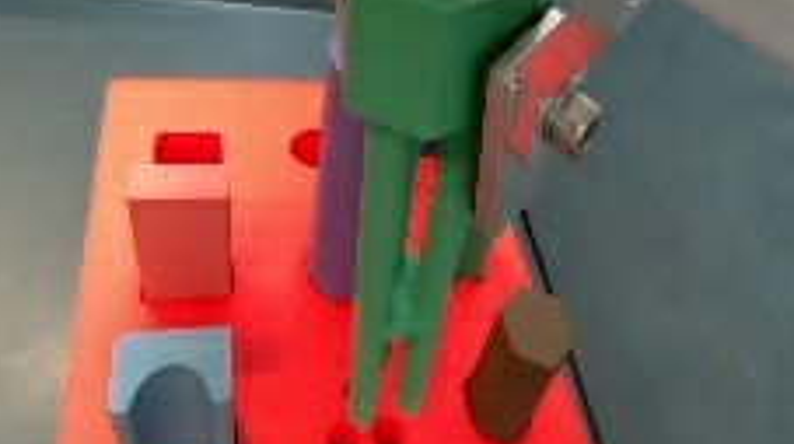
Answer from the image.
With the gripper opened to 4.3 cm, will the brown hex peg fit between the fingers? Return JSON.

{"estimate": true}

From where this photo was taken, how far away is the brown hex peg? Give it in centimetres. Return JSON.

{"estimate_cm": 22.5}

